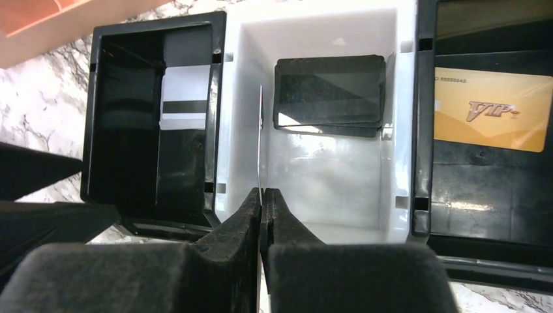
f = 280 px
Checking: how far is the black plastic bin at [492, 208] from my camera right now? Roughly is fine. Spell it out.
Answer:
two hundred eight millimetres
